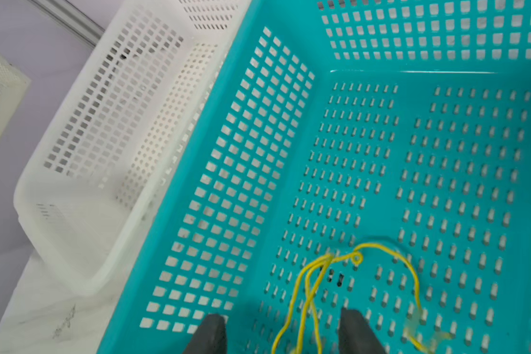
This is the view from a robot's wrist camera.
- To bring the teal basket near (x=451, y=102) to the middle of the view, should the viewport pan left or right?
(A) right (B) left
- (A) right
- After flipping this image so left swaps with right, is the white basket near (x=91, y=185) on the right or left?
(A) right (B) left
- (A) right
